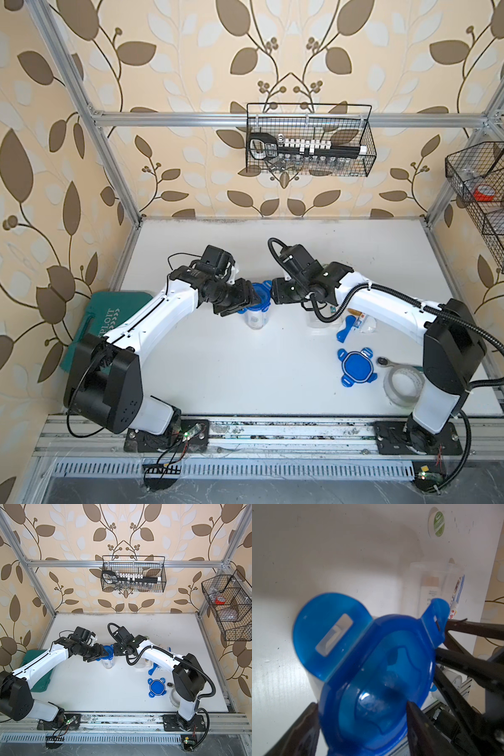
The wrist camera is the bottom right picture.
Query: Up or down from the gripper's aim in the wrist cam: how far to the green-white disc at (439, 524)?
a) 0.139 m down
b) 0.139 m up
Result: b) 0.139 m up
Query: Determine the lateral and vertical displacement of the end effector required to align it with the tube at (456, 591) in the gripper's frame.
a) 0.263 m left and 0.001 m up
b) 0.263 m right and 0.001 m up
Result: b) 0.263 m right and 0.001 m up
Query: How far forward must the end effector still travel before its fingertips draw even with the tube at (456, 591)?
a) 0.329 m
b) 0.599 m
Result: a) 0.329 m
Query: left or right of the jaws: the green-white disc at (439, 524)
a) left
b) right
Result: b) right
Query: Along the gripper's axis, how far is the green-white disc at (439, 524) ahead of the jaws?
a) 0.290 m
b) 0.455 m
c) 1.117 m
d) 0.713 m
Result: a) 0.290 m
